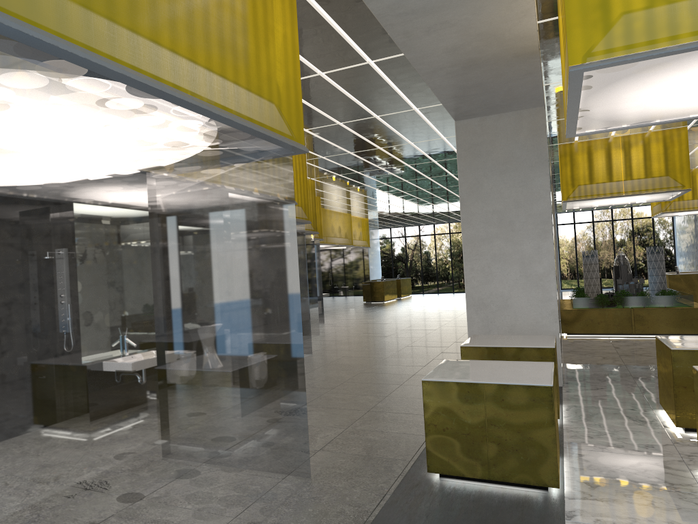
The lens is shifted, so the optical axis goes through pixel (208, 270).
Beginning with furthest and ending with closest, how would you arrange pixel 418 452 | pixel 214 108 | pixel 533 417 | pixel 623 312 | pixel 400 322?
pixel 400 322
pixel 623 312
pixel 418 452
pixel 533 417
pixel 214 108

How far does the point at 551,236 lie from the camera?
1112cm

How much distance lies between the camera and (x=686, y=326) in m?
16.5

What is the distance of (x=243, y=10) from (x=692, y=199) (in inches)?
1085

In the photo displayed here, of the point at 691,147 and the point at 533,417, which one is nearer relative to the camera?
the point at 533,417

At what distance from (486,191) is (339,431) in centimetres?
614

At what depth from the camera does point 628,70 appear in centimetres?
542

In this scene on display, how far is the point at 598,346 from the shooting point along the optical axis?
15.8 m

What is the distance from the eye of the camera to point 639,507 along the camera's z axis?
560 centimetres

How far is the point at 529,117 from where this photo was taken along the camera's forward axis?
37.0 feet

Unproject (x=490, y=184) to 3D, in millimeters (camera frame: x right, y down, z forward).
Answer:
(5669, -1727, 11649)

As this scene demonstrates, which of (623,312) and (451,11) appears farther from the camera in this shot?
(623,312)

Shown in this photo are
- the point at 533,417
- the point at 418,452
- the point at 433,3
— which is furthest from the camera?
the point at 418,452

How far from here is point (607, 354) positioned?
14.4m

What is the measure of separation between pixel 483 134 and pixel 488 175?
831mm

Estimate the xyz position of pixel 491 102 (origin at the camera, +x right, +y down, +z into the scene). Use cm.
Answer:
(521, -309, 1066)

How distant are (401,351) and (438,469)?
1078cm

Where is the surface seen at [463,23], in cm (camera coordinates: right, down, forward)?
(313, -302, 711)

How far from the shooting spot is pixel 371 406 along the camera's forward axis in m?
10.3

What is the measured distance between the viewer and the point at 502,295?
11572mm

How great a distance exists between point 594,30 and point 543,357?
5017 mm

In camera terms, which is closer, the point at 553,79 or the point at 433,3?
the point at 433,3

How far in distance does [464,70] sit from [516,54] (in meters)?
0.74
